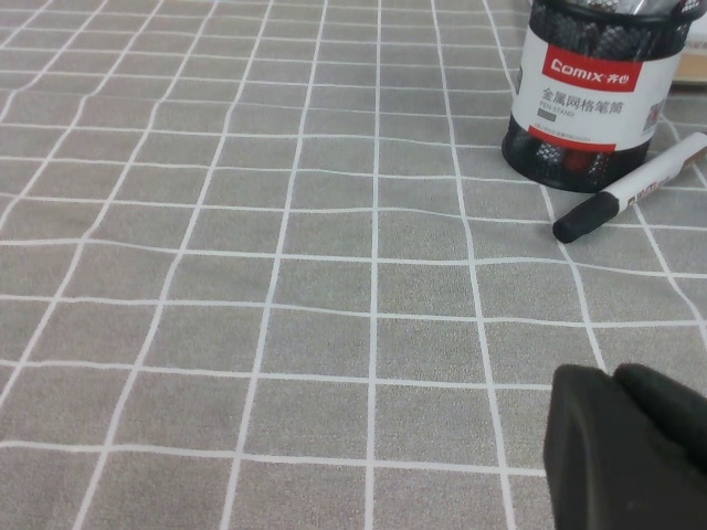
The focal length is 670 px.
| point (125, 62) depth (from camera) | 51.7 centimeters |
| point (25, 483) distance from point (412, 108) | 31.3 centimeters |
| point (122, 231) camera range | 35.3 centimeters |
